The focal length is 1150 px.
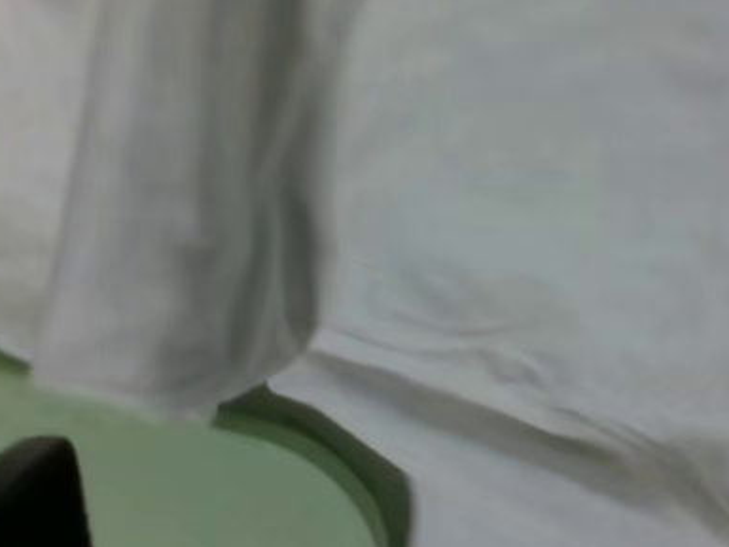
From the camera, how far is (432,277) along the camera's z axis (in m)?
0.289

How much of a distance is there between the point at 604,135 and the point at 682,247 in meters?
0.032

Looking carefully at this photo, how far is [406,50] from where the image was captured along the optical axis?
0.878 feet

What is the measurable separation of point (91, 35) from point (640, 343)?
0.156 metres

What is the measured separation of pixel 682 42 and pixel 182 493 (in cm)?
19.2

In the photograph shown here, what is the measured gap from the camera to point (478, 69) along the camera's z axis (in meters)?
0.264

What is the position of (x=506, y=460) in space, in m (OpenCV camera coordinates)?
(0.037, 0.049, 0.304)

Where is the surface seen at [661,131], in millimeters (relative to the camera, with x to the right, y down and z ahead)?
(67, -32, 255)

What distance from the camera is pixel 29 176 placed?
1.040ft

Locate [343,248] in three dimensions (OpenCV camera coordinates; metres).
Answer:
(-0.005, -0.006, 0.294)

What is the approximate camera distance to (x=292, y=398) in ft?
1.036

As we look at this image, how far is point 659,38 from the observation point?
247mm

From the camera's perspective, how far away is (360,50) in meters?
0.272

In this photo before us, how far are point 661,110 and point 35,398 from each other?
19.9 centimetres

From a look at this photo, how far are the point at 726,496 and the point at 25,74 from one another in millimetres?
208

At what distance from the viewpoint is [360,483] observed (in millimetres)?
320

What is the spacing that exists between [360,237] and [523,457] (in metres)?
0.072

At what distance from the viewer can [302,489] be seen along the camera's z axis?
1.077 feet
